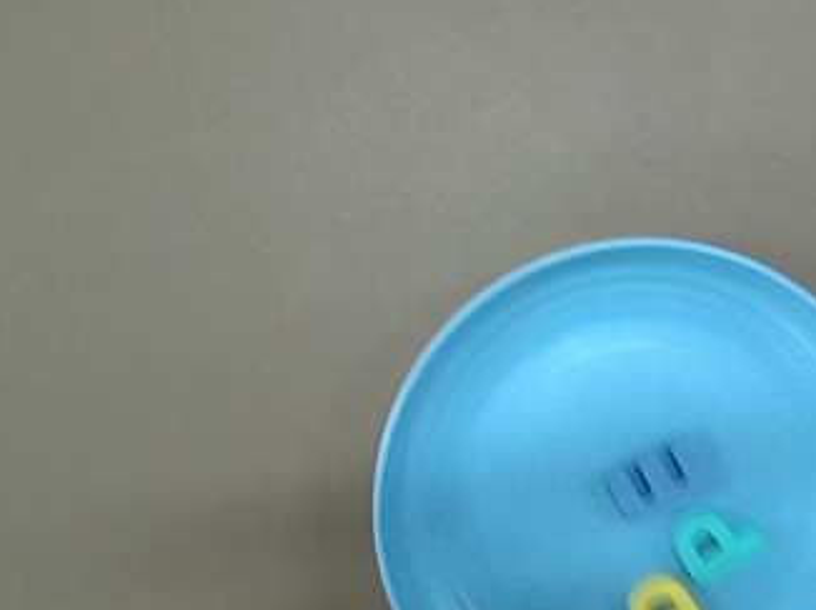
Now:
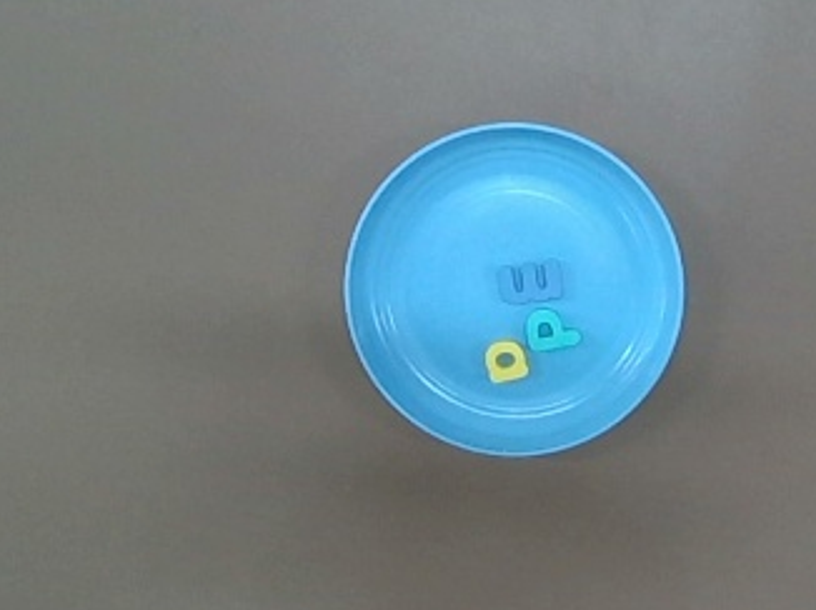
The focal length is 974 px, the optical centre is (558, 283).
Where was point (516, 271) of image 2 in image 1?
[632, 467]
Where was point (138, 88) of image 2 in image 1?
out of view
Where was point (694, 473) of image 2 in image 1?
out of view
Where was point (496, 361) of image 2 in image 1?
out of view
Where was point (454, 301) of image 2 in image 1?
[554, 544]
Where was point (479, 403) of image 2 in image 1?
out of view
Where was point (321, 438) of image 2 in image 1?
out of view
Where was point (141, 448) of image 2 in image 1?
out of view
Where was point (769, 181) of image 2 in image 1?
out of view
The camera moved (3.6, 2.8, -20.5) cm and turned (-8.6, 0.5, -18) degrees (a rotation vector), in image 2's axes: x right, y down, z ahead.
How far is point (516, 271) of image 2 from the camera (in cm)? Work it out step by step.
In image 1: (632, 467)
Lens distortion: small
Without the rotation = (632, 467) rotated by (8.6, -0.5, 18) degrees = (586, 333)
Shift in x = 586 - 516 = 70 px
Pixels from centre = 586 - 558 = 28 px
Depth = (focal length * move right - pixels from centre * move ahead) / shift = (974 * 3.6 - 28 * (-20.5)) / 70 = (3506.4 - (-574)) / 70 = 4080.4 / 70 = 58.3 cm
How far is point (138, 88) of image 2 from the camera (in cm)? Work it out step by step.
In image 1: out of view, so can't triangulate
Depth ≈ 57.2 cm
